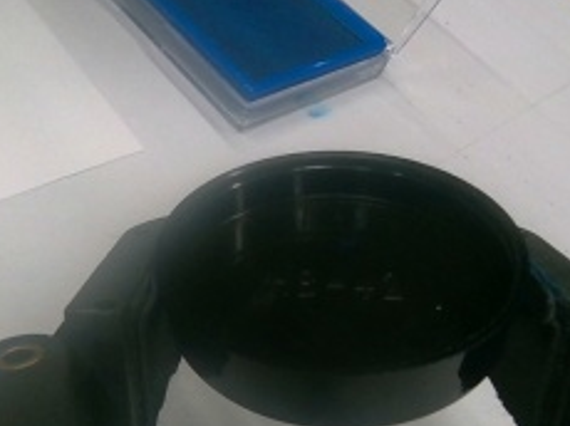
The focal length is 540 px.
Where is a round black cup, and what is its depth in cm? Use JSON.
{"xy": [343, 258], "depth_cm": 8.6}
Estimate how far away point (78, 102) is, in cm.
18.5
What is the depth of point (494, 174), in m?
0.229
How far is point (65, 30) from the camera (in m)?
0.204
